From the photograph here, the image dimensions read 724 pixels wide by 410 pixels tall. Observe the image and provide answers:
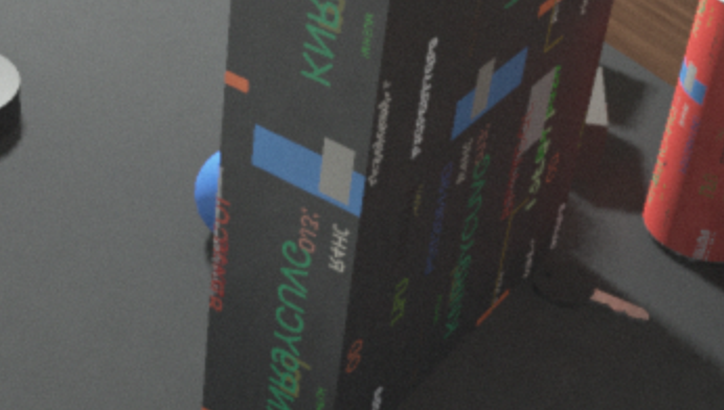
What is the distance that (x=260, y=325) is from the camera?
54.2cm

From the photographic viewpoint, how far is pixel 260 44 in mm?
479

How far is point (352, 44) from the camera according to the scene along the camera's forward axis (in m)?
0.46

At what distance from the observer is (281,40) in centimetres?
47.3

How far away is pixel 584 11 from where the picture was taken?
1.956ft
